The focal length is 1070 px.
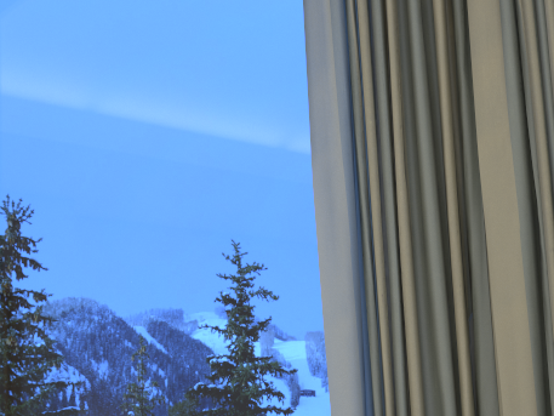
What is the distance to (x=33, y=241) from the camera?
1.73 metres

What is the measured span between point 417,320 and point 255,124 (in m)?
0.43

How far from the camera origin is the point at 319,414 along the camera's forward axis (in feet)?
5.28

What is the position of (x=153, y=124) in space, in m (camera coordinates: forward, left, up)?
(1.75, 0.19, 0.13)

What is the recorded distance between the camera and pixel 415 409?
147 cm

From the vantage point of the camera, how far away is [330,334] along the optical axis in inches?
59.0

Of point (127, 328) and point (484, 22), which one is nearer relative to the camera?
point (484, 22)

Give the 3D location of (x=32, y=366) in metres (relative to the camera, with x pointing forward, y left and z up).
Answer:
(1.69, 0.38, -0.25)

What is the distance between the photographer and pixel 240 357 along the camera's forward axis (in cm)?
165

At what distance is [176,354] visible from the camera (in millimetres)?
1662

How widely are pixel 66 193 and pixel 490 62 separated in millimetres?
698

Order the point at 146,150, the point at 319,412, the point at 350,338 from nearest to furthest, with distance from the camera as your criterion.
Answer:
the point at 350,338 < the point at 319,412 < the point at 146,150

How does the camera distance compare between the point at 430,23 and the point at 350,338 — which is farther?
the point at 430,23

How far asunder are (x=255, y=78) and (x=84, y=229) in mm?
361

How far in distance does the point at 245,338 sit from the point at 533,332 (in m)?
0.46

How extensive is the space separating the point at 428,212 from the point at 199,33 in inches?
19.8

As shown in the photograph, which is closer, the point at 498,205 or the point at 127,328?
the point at 498,205

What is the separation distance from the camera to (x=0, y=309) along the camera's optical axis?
1718mm

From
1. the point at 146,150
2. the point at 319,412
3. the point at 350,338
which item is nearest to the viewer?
the point at 350,338

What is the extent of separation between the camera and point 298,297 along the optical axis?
1.65m

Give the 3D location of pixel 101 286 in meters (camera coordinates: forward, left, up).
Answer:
(1.70, 0.27, -0.12)

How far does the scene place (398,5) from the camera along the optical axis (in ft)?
5.34

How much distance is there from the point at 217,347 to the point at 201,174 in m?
0.28
